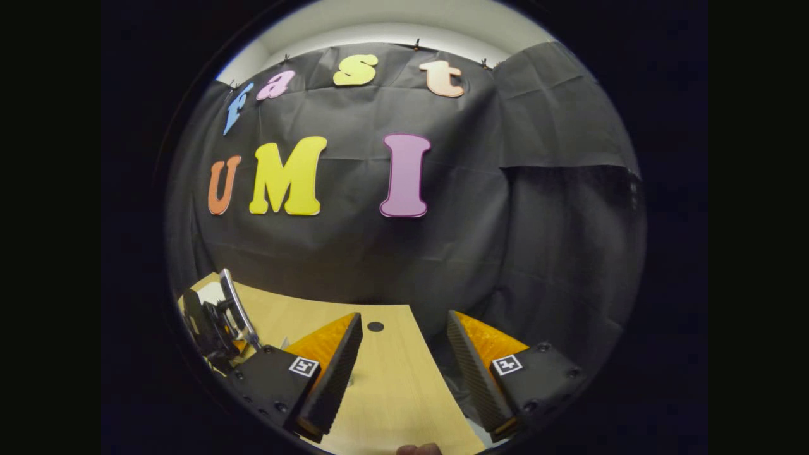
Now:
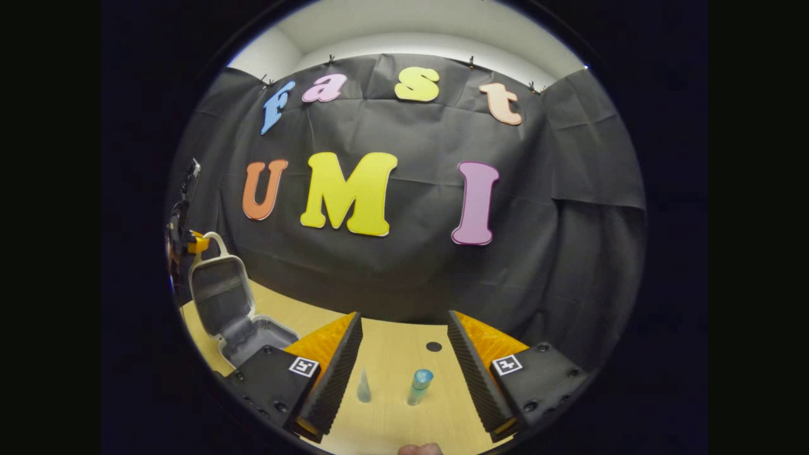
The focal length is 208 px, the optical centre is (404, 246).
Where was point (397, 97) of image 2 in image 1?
[334, 84]
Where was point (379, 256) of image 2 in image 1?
[313, 235]
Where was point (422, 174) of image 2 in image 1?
[351, 152]
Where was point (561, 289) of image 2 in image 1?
[518, 263]
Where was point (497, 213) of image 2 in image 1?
[432, 184]
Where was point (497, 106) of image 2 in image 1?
[436, 81]
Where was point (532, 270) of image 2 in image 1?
[480, 243]
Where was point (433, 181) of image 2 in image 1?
[362, 156]
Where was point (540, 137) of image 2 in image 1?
[487, 108]
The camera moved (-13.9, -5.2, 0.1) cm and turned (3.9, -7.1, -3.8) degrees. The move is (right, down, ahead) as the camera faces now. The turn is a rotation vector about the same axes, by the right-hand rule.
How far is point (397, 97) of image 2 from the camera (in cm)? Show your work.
In image 1: (334, 84)
Lens distortion: too large to triangulate
Depth ≈ 64.5 cm
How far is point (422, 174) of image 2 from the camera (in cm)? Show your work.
In image 1: (351, 152)
Lens distortion: too large to triangulate
Depth ≈ 69.1 cm
